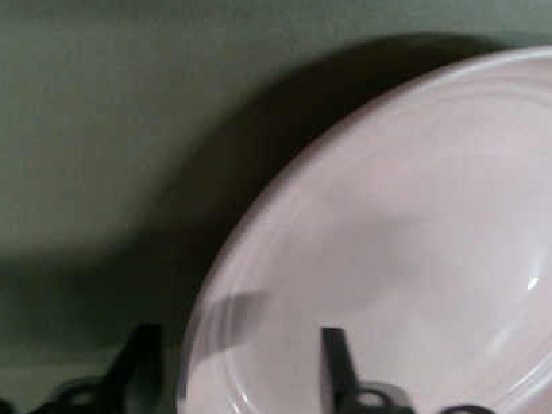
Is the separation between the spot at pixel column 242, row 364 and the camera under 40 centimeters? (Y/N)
Y
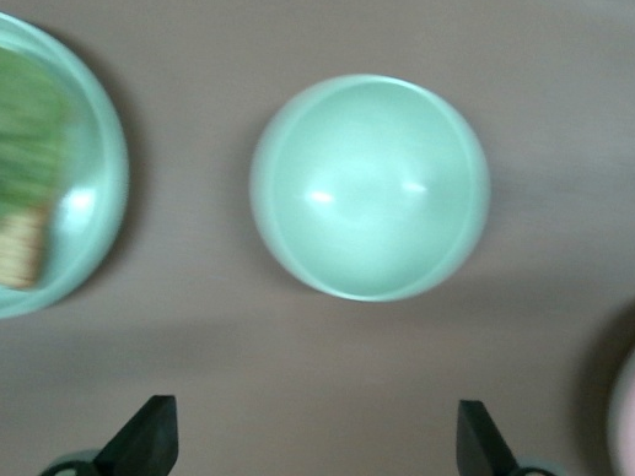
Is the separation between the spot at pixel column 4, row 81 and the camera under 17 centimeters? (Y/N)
N
